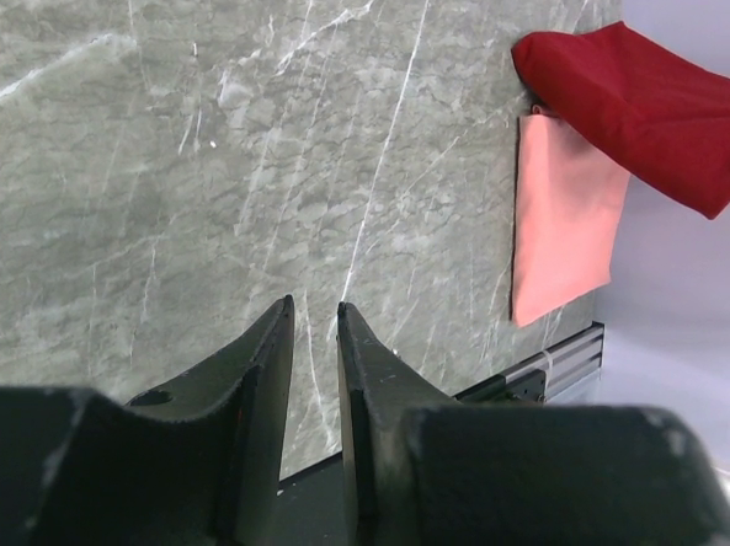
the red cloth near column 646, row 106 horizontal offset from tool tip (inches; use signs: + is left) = -11.3
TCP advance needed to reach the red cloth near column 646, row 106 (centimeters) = 30.2
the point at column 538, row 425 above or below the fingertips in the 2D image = below
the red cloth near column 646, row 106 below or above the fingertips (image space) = above
